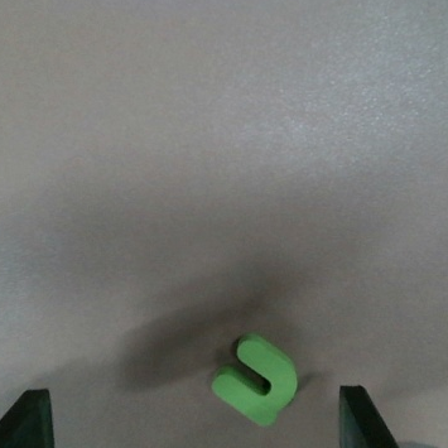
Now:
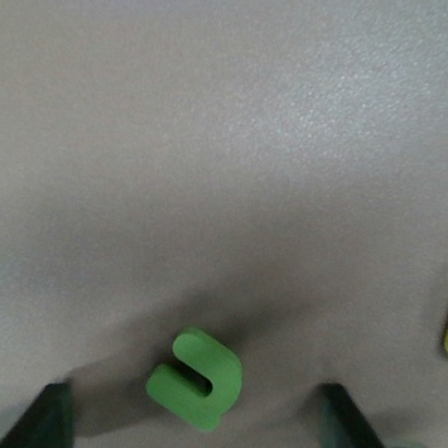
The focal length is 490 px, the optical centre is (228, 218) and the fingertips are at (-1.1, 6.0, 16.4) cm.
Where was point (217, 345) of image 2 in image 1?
[275, 350]
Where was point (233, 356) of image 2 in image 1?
[288, 359]
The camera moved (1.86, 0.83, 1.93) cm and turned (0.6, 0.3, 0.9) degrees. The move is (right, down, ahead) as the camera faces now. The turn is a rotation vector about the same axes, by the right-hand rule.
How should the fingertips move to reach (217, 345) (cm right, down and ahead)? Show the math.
Same point in image 1: (275, 350)
Lens distortion: small
Corrected for the turn = (275, 350) rotated by (-0.6, -0.3, -0.9) degrees = (275, 355)
Shift in x = 275 - 217 = 58 px
Pixels from centre = 275 - 228 = 47 px
Depth = (focal length × move right - pixels from centre × move ahead) / shift = (490 × 1.86 - 47 × 1.93) / 58 = (911.4 - 90.71) / 58 = 820.69 / 58 = 14.1 cm
Right of the camera = (x - centre x) × depth / focal length = (217 - 228) × 14.1 / 490 = -0.3 cm
Down from the camera = (y - centre y) × depth / focal length = (345 - 218) × 14.1 / 490 = 3.7 cm
From the fingertips = (right, down, depth) - fingertips = (-0.3, 3.7, 14.1) - (-1.1, 6.0, 16.4) = (0.8, -2.3, -2.3) cm
Is that point where the fingertips would close? no
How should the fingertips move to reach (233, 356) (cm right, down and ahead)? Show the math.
Same point in image 1: (288, 359)
Lens distortion: small
Corrected for the turn = (288, 359) rotated by (-0.6, -0.3, -0.9) degrees = (288, 364)
Shift in x = 288 - 233 = 55 px
Pixels from centre = 288 - 228 = 60 px
Depth = (focal length × move right - pixels from centre × move ahead) / shift = (490 × 1.86 - 60 × 1.93) / 55 = (911.4 - 115.8) / 55 = 795.6 / 55 = 14.5 cm
Right of the camera = (x - centre x) × depth / focal length = (233 - 228) × 14.5 / 490 = 0.1 cm
Down from the camera = (y - centre y) × depth / focal length = (356 - 218) × 14.5 / 490 = 4.1 cm
From the fingertips = (right, down, depth) - fingertips = (0.1, 4.1, 14.5) - (-1.1, 6.0, 16.4) = (1.2, -1.9, -1.9) cm
Is that point where the fingertips would close? no
